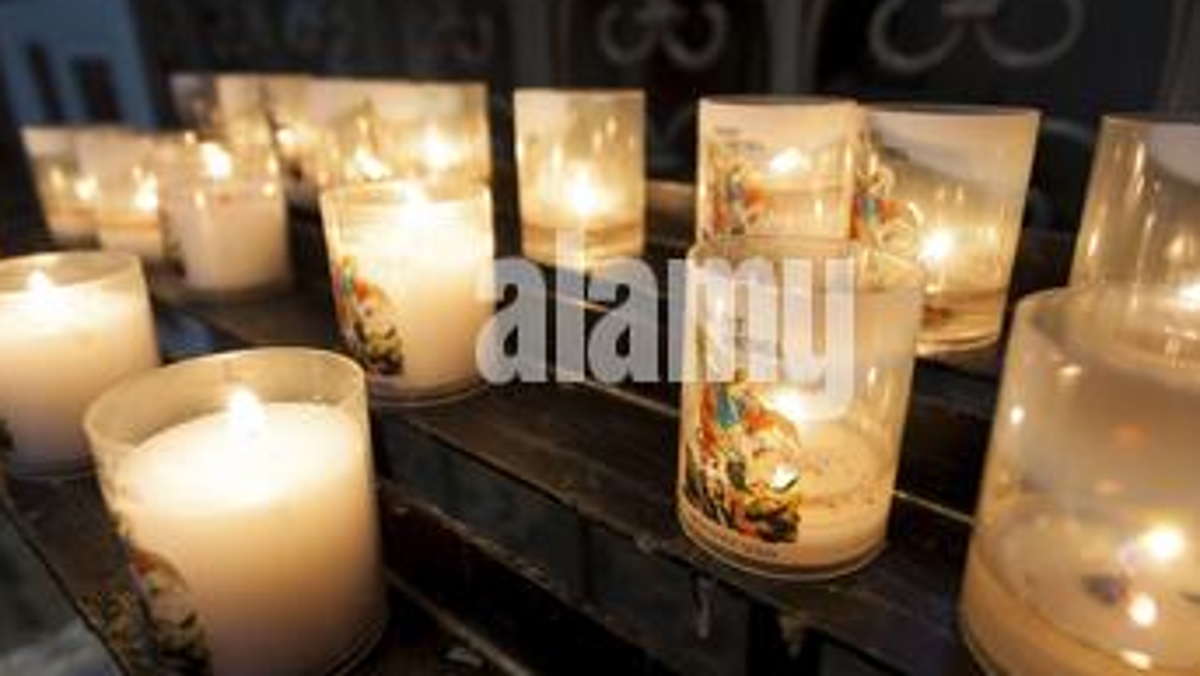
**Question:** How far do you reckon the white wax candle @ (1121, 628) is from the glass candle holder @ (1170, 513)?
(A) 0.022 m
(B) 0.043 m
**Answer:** (A)

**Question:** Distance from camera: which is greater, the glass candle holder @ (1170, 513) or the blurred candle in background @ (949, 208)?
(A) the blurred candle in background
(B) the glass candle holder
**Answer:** (A)

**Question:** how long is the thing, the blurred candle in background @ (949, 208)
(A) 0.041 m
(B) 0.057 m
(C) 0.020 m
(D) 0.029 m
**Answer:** (B)

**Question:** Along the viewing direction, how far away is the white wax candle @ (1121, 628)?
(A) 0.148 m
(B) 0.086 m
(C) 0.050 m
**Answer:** (A)

